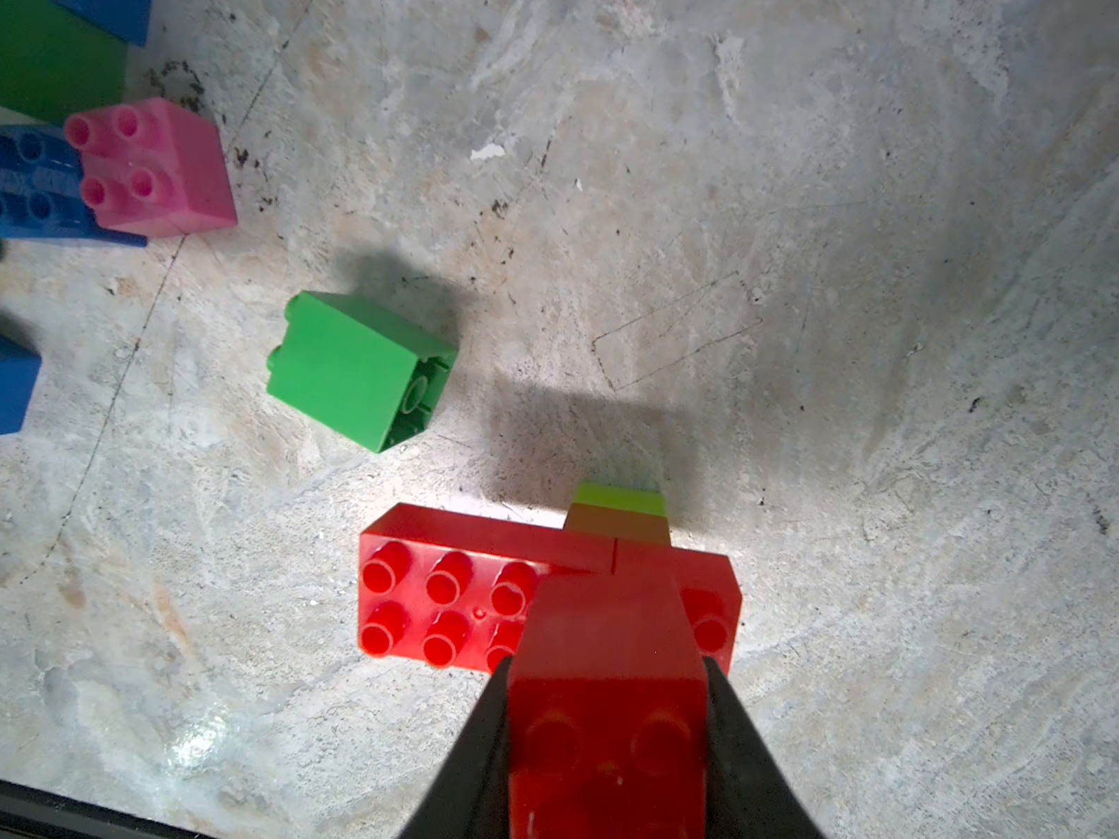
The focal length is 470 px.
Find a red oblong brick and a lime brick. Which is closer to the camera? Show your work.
Red oblong brick: pixel (443, 604), depth ≈ 11.7 cm
Lime brick: pixel (622, 496), depth ≈ 16.5 cm
Depths: 11.7 < 16.5
Closer to the camera: red oblong brick
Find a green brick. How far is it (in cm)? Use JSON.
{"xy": [350, 363], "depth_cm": 13.6}
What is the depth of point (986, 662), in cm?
17.5
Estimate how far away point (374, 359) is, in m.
0.136
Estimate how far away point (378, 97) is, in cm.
15.5
